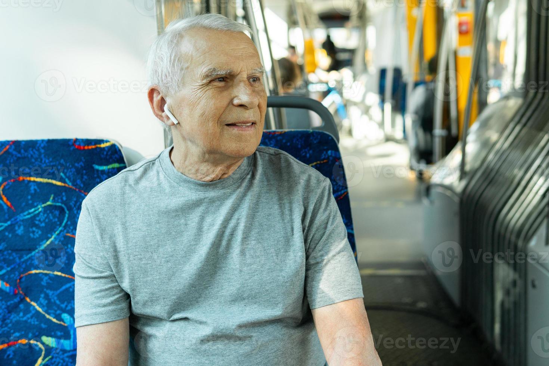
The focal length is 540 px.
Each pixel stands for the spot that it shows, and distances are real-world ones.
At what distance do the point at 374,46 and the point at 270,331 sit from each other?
13.2 meters

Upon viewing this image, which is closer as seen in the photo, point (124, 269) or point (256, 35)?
point (124, 269)

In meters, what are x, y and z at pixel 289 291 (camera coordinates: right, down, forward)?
(0.03, 0.23, 1.17)

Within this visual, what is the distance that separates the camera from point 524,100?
2.63 metres

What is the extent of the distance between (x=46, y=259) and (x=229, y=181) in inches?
23.4

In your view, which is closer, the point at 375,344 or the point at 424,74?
the point at 375,344

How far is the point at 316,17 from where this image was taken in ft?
69.8

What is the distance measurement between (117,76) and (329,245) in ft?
2.85

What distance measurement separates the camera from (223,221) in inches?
45.8

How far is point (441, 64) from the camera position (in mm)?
4766

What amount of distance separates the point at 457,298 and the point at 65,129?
2126 millimetres

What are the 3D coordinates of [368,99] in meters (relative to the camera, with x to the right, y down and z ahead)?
(1.93, -1.71, 11.14)

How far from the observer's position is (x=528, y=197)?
221 centimetres

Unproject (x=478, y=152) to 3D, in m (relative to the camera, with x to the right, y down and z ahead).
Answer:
(1.12, -0.17, 2.97)

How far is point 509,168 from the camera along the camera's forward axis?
2.50 m

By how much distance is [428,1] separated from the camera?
6.67 meters

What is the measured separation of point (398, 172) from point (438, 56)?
147 cm

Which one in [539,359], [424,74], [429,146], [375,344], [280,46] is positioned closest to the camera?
[539,359]

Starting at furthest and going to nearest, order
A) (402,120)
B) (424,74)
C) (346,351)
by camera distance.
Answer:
(402,120)
(424,74)
(346,351)

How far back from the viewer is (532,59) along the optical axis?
2549mm

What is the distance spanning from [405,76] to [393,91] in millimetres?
504

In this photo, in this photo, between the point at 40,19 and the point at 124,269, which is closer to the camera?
the point at 124,269

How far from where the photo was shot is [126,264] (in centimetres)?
116
